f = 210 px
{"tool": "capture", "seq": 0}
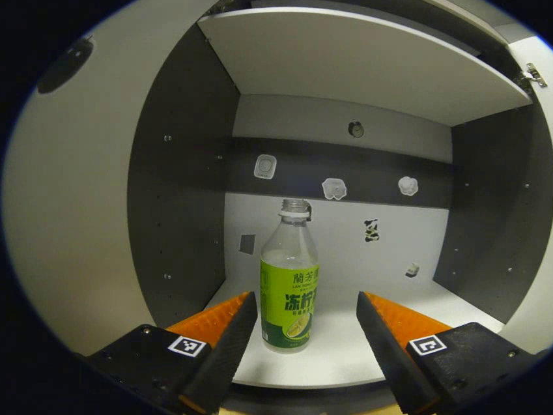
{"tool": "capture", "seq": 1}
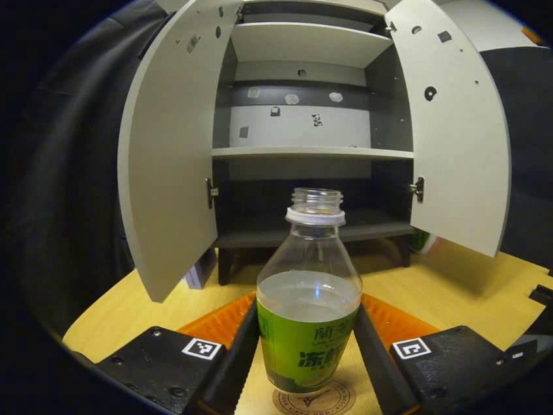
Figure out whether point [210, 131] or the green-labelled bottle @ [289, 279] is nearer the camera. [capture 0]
the green-labelled bottle @ [289, 279]
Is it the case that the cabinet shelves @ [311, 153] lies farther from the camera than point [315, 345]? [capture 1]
yes
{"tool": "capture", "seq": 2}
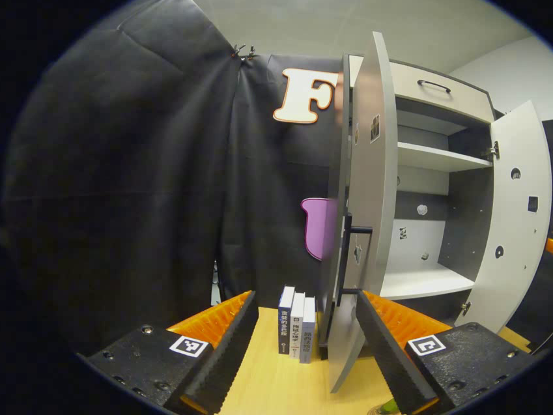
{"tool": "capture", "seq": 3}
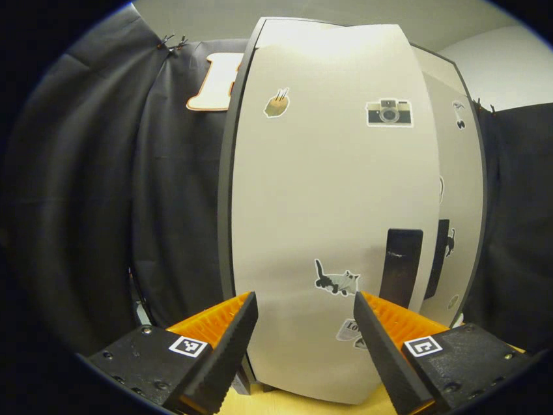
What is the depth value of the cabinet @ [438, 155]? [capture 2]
43.2cm.
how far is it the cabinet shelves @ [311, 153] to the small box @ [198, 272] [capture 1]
I get 37.6cm.
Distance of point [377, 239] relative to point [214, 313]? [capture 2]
18.3cm or so.
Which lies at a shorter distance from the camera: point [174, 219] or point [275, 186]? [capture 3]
That's point [275, 186].
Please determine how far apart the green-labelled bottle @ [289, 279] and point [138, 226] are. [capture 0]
Best guess: 14.6cm.
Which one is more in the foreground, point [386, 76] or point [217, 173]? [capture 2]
That's point [386, 76].
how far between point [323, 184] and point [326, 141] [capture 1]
They're about 16.7cm apart.
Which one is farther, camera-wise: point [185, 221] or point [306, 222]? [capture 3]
Point [185, 221] is farther.
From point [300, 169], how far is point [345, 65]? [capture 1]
49.1cm
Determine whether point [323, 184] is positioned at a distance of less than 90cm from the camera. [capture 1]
yes
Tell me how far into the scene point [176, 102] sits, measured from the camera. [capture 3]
58.1cm or so.
